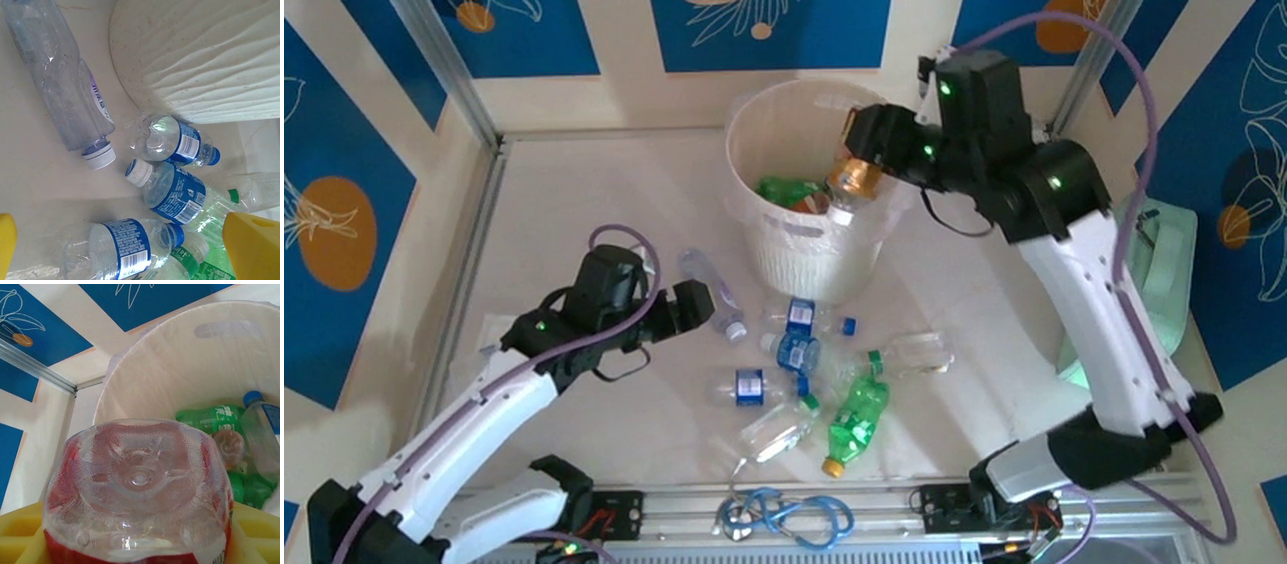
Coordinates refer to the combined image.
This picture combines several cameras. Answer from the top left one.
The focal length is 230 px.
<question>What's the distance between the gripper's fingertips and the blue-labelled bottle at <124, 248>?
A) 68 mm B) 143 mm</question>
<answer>B</answer>
